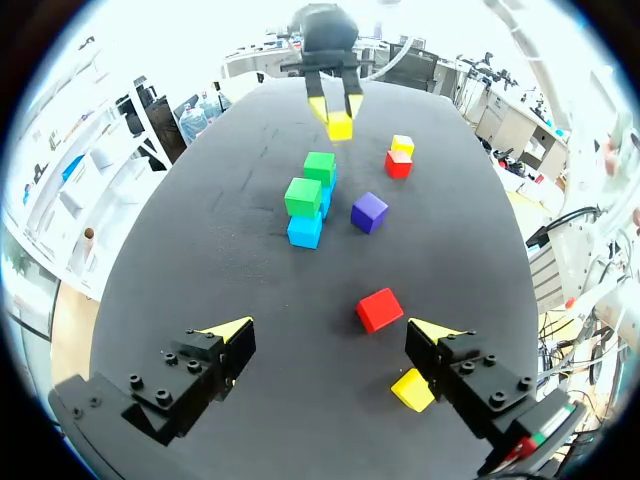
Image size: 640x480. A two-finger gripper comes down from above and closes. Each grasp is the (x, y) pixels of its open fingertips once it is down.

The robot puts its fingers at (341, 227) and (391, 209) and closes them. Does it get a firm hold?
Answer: Yes

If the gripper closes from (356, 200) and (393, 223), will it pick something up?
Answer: Yes

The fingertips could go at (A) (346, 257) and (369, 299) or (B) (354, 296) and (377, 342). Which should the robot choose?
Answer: B

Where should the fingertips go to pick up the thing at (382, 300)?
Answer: [[352, 326], [399, 300]]

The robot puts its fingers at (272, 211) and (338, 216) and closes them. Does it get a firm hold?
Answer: Yes

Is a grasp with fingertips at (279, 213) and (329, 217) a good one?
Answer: Yes

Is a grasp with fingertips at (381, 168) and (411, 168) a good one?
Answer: Yes

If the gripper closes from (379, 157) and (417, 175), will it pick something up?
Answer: Yes

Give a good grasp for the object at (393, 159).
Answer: [[378, 155], [414, 183]]

